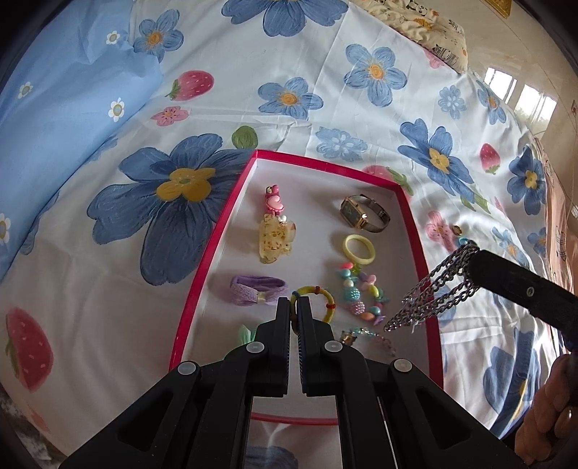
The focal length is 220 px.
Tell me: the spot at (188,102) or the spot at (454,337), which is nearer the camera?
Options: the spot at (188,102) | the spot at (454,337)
the spot at (454,337)
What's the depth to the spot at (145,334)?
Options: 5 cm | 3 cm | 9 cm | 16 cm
16 cm
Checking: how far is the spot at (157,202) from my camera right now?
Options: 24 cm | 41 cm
24 cm
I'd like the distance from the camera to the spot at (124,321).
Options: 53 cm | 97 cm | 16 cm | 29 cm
16 cm
